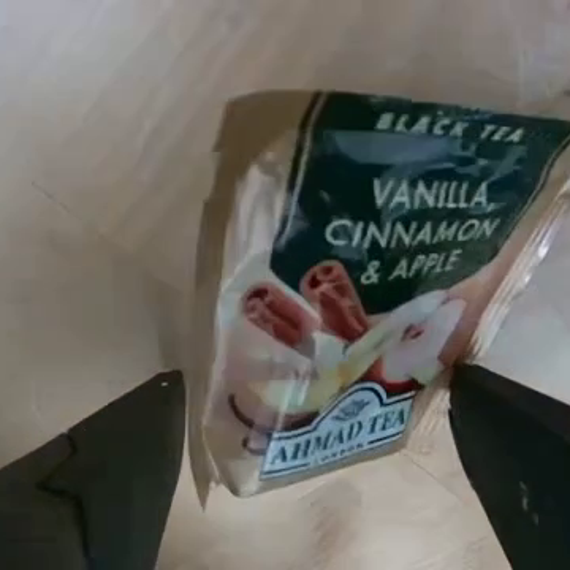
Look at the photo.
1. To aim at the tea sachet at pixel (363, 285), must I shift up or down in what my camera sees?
up
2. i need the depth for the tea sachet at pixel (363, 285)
about 3 inches
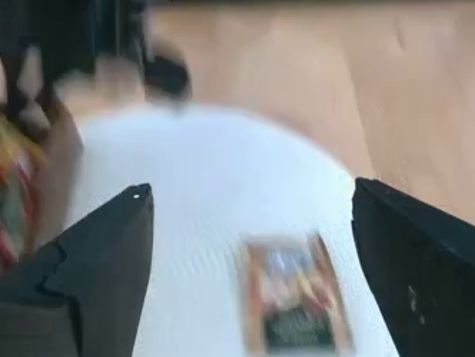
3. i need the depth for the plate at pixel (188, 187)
about 15 inches
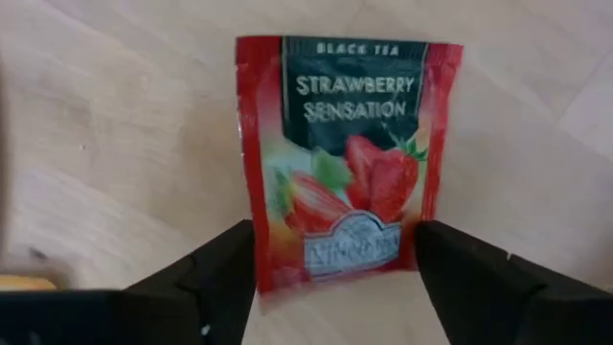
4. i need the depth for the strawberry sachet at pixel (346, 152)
about 3 inches
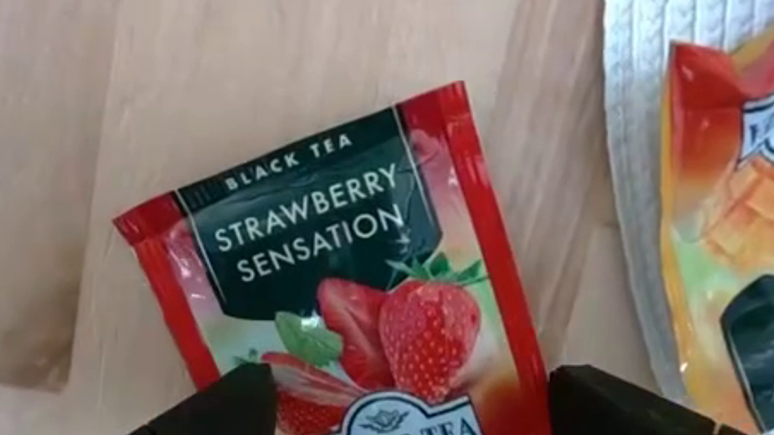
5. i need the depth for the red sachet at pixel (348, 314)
about 3 inches
